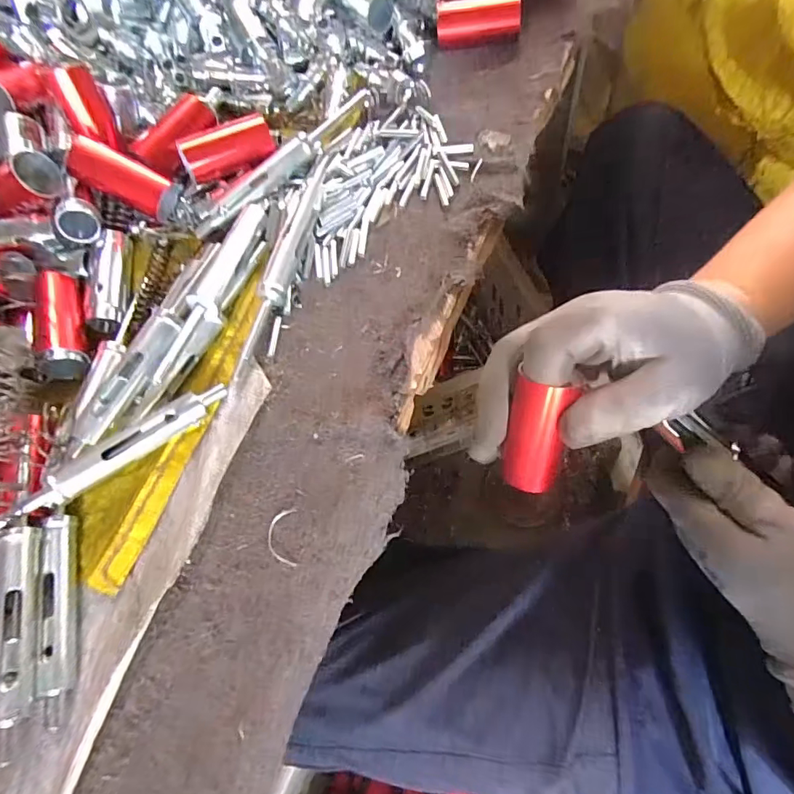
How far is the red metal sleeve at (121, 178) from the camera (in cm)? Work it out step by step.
Opposite edges: (69, 151), (175, 205)
Real size ≈ 8.0 cm
Size in pixels = √((175 − 69)² + (205 − 151)²) = 119 px
Focal length ≈ 480 px
Distance = focal length × real size / size in pixels = 480 × 8.0 / 119 = 32.3 cm
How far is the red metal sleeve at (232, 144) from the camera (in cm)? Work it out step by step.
Opposite edges: (184, 167), (272, 133)
Real size ≈ 6.6 cm
Size in pixels = √((272 − 184)² + (167 − 133)²) = 94 px
Distance = focal length × real size / size in pixels = 480 × 6.6 / 94 = 33.7 cm
